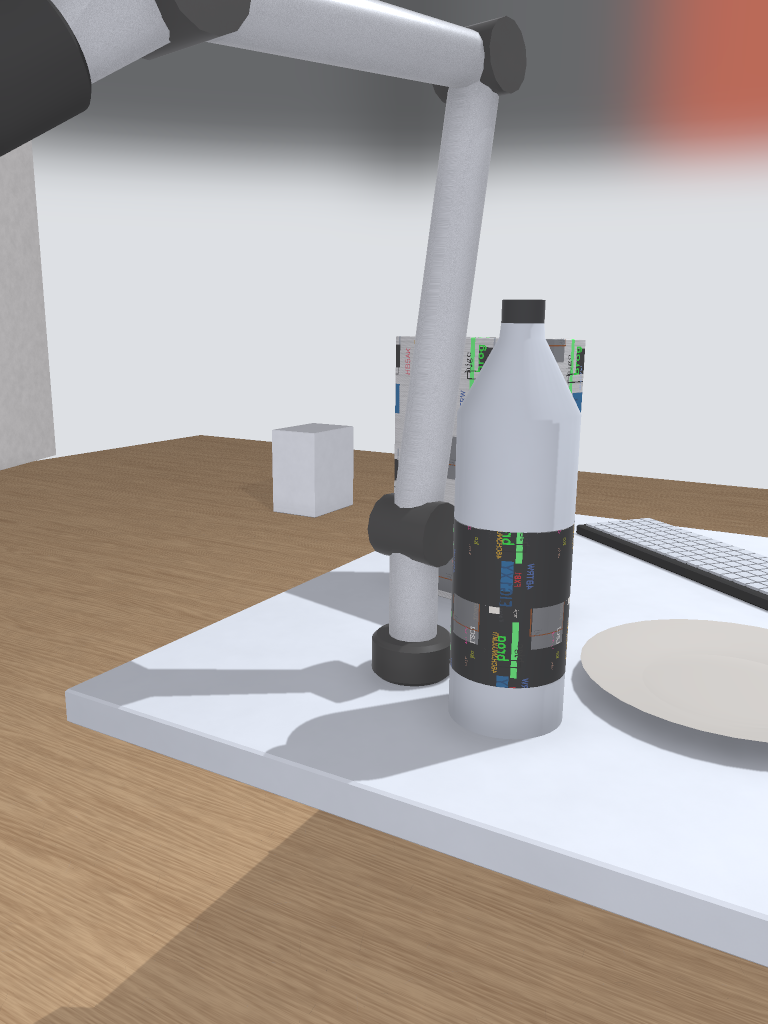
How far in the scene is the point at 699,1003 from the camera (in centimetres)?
116.9

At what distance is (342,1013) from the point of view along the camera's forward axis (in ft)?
3.760

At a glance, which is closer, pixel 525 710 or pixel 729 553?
pixel 525 710

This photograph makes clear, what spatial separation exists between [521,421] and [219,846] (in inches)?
48.77

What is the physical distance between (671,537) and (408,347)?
0.477m

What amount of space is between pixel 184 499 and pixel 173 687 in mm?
3927

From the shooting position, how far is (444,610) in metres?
0.869

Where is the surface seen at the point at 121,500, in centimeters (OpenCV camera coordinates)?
(-142.0, -6.2, 444.9)

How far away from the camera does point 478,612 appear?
0.587 meters

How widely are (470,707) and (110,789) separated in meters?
1.322

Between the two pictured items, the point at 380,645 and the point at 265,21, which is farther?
the point at 380,645

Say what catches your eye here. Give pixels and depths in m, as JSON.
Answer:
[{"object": "keyboard", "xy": [687, 556], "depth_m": 1.026}]

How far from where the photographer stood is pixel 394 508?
2.212ft

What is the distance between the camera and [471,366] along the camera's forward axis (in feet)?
2.740

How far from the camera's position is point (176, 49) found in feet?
1.349

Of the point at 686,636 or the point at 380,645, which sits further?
the point at 686,636

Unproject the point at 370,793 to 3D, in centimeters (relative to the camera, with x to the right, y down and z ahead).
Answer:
(-0.9, 18.3, 53.4)

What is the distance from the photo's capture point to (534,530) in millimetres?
565
